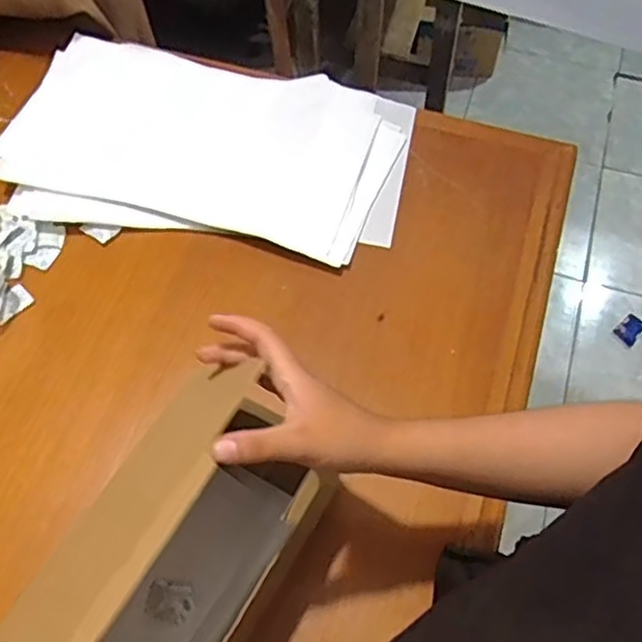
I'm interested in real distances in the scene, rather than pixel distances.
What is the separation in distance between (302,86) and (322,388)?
0.53 metres

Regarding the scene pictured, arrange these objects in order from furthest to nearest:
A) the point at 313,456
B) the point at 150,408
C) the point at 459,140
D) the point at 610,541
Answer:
the point at 459,140 → the point at 150,408 → the point at 313,456 → the point at 610,541

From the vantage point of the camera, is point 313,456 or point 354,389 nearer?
point 313,456

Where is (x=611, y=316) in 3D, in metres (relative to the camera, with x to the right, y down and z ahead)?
(0.668, -0.010, 1.514)

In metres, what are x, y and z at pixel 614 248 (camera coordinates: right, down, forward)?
(0.710, -0.174, 1.603)

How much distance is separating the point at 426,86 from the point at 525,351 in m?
1.23

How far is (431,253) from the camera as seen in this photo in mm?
721

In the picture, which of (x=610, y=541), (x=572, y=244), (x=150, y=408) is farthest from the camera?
(x=572, y=244)

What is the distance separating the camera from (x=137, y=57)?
0.86 metres

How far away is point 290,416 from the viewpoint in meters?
0.42

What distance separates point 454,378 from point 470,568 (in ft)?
0.70

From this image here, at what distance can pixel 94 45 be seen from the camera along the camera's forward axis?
861 mm

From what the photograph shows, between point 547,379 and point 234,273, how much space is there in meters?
0.96

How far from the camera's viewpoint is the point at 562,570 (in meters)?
0.28

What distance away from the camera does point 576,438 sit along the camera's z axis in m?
0.42

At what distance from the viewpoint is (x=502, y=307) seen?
69.2cm

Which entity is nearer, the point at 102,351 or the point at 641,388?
the point at 102,351

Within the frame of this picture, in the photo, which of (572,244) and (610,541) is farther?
(572,244)

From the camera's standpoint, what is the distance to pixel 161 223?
739 mm

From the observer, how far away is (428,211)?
0.76 metres

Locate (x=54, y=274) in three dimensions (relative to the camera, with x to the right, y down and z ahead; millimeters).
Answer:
(-280, -48, 716)

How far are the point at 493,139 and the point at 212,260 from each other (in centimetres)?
35.9

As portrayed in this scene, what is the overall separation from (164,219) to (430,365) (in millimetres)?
328
